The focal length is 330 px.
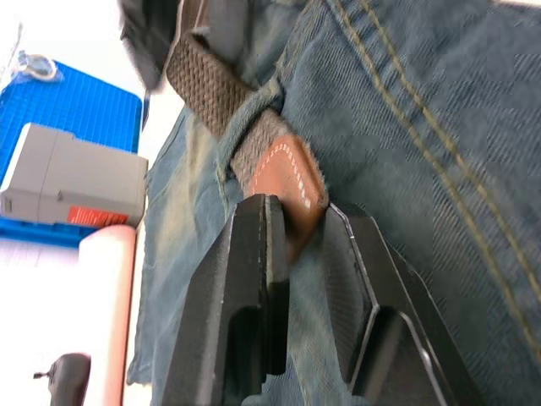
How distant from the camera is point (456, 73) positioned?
78mm

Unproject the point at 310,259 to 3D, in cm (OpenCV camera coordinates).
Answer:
(1.2, 1.7, 9.9)

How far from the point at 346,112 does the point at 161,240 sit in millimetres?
271

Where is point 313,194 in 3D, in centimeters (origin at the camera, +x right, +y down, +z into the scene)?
(1.1, -0.2, 8.6)

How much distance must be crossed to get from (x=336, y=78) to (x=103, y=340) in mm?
387

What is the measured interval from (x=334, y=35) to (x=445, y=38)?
3.4cm

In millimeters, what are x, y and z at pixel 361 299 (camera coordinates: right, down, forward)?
(17, 18, 60)

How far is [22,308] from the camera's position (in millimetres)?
502

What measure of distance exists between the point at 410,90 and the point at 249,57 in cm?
10.0

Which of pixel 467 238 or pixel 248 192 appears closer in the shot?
pixel 467 238

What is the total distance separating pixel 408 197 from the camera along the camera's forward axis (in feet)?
0.281

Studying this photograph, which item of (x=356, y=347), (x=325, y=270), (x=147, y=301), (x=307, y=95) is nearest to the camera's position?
(x=356, y=347)

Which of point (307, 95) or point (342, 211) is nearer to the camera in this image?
point (342, 211)

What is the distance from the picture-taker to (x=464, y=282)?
0.072 metres

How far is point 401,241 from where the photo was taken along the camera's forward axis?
8.6 centimetres

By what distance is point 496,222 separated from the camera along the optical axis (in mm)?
68

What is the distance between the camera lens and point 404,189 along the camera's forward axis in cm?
8.7

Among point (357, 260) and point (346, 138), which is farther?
point (346, 138)

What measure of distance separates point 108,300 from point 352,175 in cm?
37.8

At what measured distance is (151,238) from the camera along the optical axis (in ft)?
1.156

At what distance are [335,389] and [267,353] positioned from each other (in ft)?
0.133

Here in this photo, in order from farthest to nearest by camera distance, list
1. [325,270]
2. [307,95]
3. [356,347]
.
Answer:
[307,95], [325,270], [356,347]

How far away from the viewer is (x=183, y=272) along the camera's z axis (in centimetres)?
25.9
